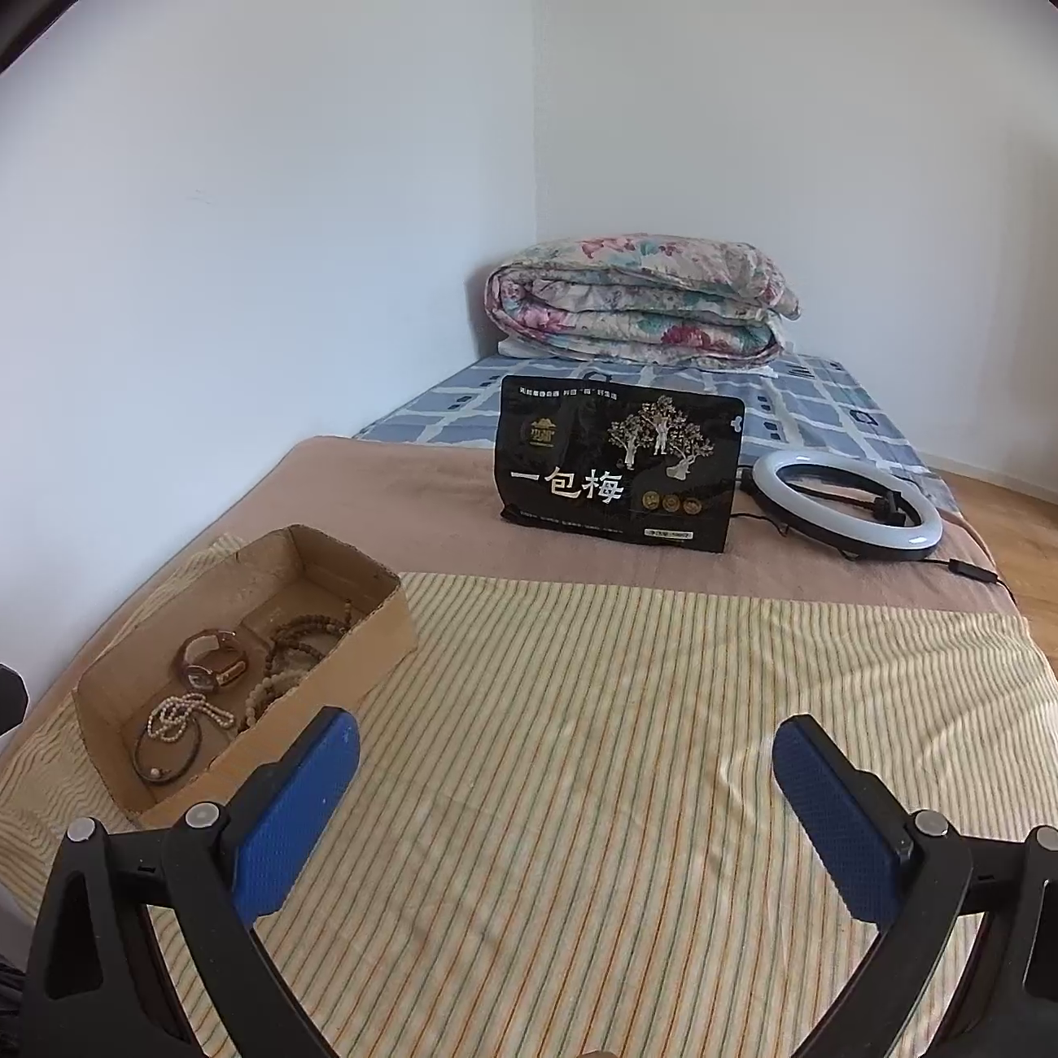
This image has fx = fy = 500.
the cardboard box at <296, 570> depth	42 centimeters.
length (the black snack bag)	23 centimeters.
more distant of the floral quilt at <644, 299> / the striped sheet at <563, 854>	The floral quilt.
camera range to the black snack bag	46 centimeters.
